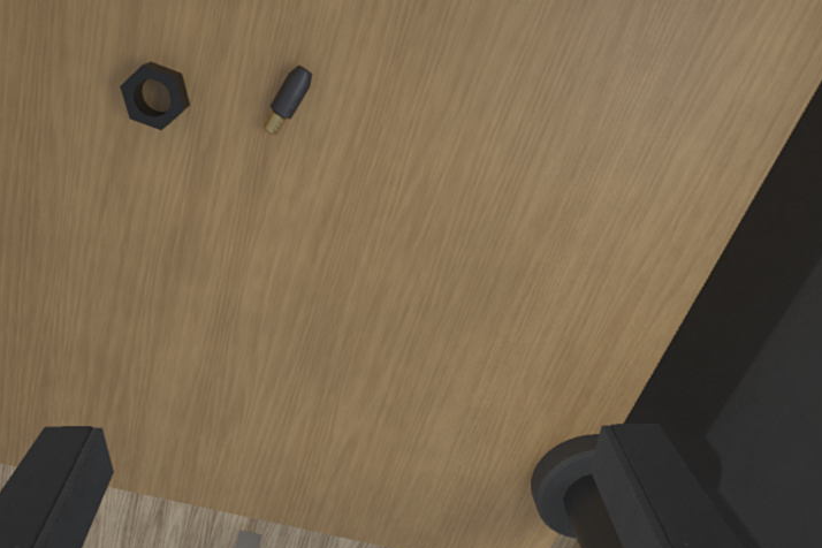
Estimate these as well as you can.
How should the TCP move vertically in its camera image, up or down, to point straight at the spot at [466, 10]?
up
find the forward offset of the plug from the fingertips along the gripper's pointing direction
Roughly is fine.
280 millimeters
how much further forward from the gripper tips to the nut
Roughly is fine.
283 millimeters
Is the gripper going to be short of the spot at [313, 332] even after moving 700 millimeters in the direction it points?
no
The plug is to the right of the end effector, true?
no
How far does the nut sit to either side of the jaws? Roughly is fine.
left by 124 millimeters
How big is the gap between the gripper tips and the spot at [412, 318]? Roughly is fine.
323 millimeters
